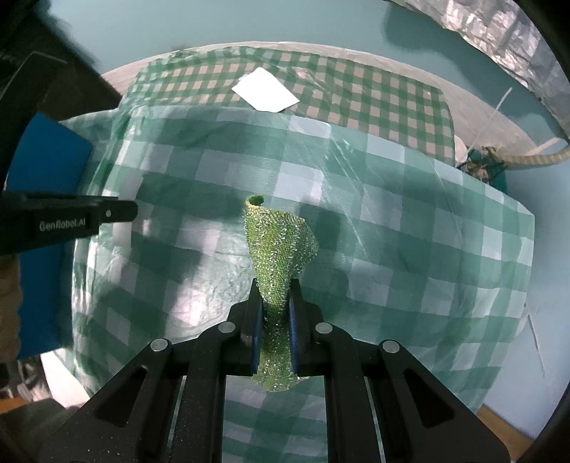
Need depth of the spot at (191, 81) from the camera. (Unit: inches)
Roughly 23.7 inches
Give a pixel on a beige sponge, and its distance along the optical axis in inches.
No beige sponge in view
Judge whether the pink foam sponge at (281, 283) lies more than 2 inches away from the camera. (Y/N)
No pink foam sponge visible
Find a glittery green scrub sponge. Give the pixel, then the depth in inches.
(278, 246), 4.2 inches
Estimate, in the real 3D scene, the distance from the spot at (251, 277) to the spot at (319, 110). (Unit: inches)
Roughly 21.1 inches
